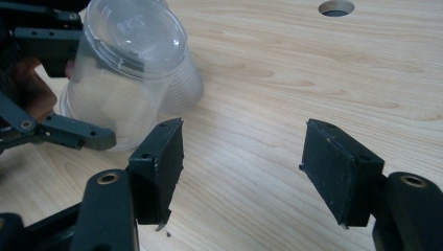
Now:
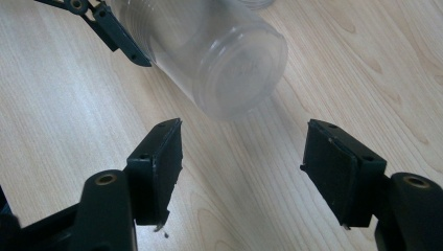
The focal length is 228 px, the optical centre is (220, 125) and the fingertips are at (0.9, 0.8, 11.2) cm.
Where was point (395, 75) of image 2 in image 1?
[326, 79]
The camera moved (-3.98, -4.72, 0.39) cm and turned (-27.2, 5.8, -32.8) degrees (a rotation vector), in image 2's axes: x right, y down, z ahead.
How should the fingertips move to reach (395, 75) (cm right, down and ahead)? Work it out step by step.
In image 1: (326, 79)
Lens distortion: small
With the camera's turn undone = (326, 79) rotated by (27.2, -5.8, 32.8) degrees = (355, 31)
Shift in y = 31 − 75 = -44 px
Pixels from centre = 31 − 125 = -94 px
Depth = (focal length × move down − pixels from centre × move ahead) / shift = (228 × (-4.72) − (-94) × 0.39) / (-44) = (-1076.16 − (-36.66)) / (-44) = -1039.5 / (-44) = 23.6 cm
Right of the camera ≈ 18.4 cm
Down from the camera ≈ -5.2 cm
From the fingertips = (right, down, depth) − fingertips = (18.4, -5.2, 23.6) − (0.9, 0.8, 11.2) = (17.5, -6.0, 12.4) cm
Would the fingertips close on that exact spot? no
